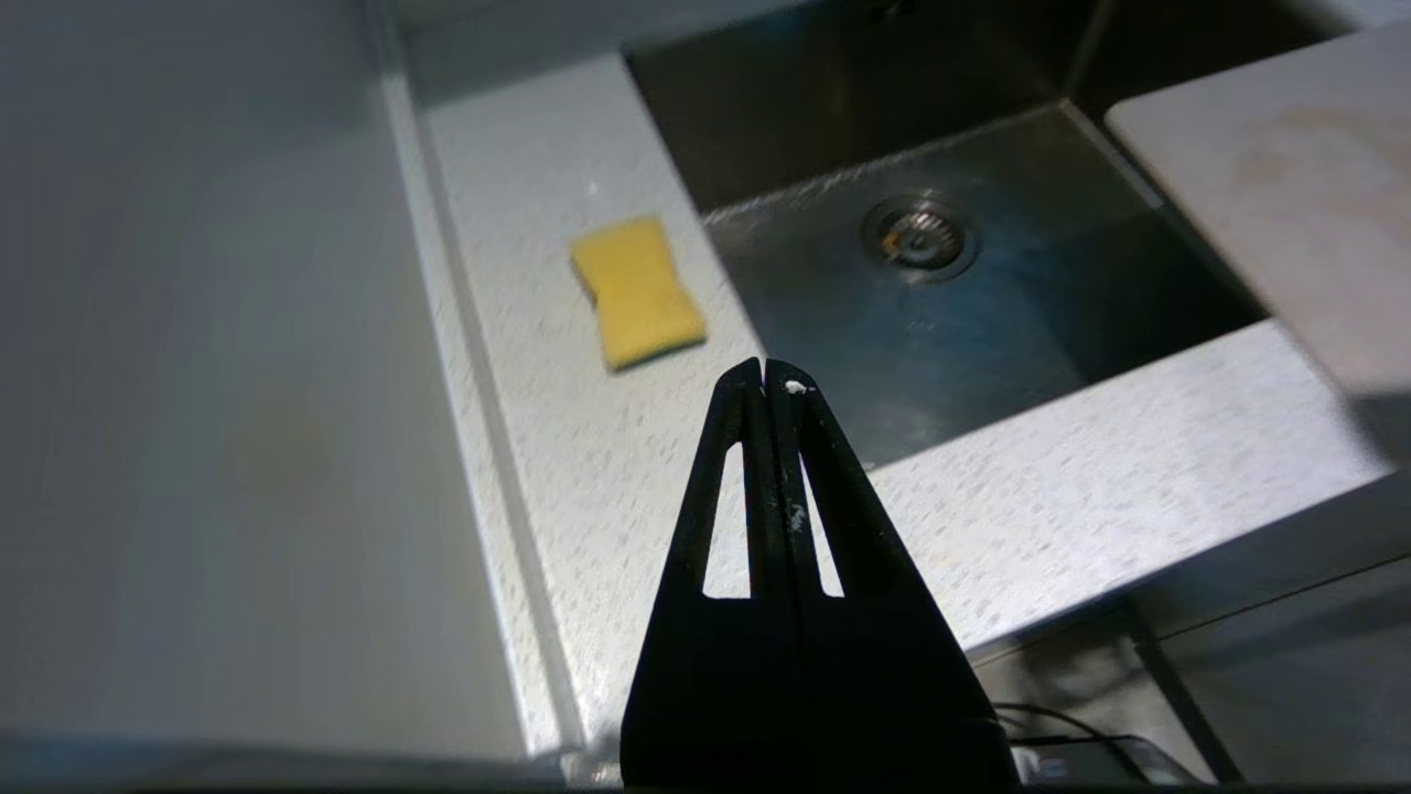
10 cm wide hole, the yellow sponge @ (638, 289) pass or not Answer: Yes.
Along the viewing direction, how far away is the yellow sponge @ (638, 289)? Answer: About 44.3 cm.
